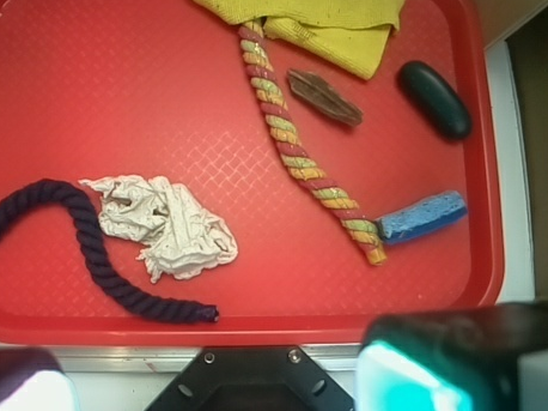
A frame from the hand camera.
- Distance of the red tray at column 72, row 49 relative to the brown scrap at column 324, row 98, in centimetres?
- Around 19.4 cm.
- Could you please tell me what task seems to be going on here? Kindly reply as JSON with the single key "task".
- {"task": "sorting or picking up assorted objects from a tray"}
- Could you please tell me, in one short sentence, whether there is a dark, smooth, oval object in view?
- Yes, there is a dark, smooth, oval object in view.
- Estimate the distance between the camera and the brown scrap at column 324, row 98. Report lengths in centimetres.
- Looks like 29.9 cm.
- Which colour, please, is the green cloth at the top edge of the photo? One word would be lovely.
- Yellow
